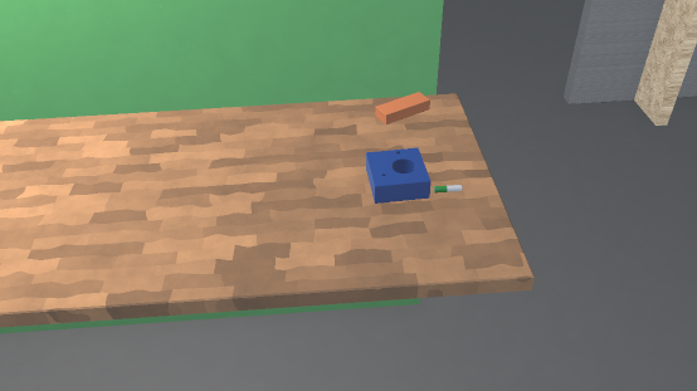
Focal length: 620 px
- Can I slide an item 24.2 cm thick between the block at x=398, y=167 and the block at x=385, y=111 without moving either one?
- no
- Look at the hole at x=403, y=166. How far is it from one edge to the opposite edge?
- ~3.9 cm
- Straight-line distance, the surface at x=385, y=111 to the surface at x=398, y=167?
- ~17.3 cm
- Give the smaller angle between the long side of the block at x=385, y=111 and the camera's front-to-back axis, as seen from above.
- ~61°
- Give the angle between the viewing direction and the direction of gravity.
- ~51°
